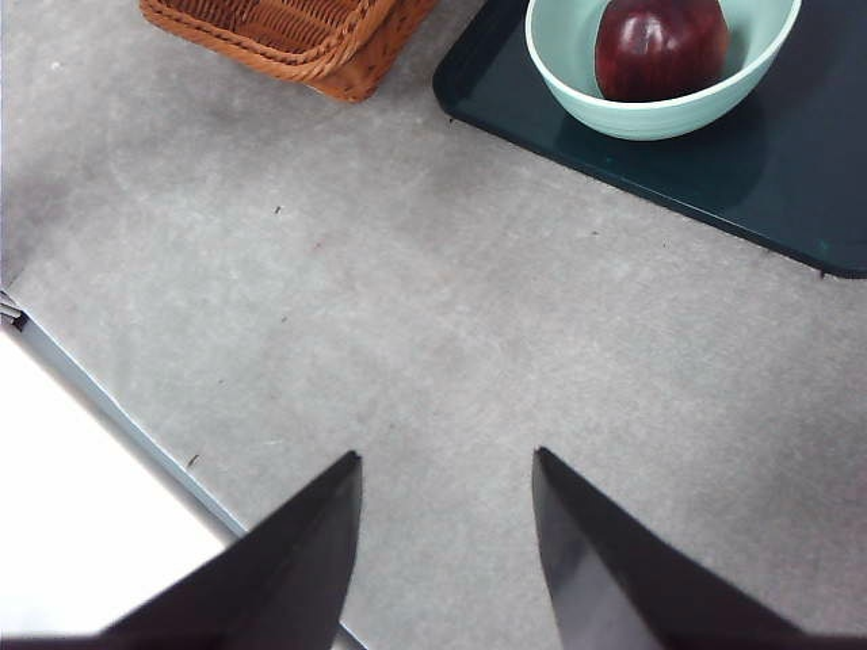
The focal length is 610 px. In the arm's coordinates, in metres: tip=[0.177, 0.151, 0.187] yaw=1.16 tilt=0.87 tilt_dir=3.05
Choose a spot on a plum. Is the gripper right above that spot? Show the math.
Plum: at (660, 44)
Where the gripper would land: (576, 547)
Offset right in the picture ≈ 0.065 m
Offset up in the picture ≈ 0.206 m
Picture right, in the arm's axes = (cos(yaw), sin(yaw)) = (cos(1.16), sin(1.16)) = (0.399, 0.917)
Picture up, in the arm's axes = (-sin(yaw), cos(yaw)) = (-0.917, 0.399)
Move = offset right * picture right + offset up * picture up = 0.065 * (0.399, 0.917) + 0.206 * (-0.917, 0.399) = (-0.163, 0.142) m
New position = tip + move = (0.177, 0.151) + (-0.163, 0.142) = (0.014, 0.293) m
Length of the move = sqrt((-0.163)^2 + 0.142^2) = 0.216 m
Lined up (within 0.02 m)? 0.216 >= 0.02, so no
